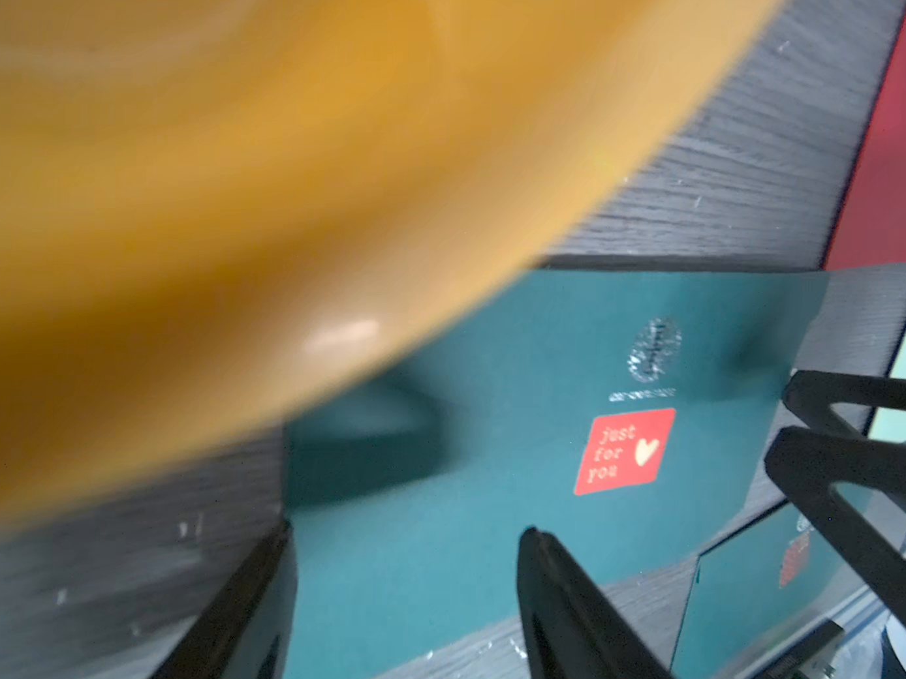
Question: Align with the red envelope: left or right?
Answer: right

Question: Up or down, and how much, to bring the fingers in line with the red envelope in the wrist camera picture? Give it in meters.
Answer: up by 0.038

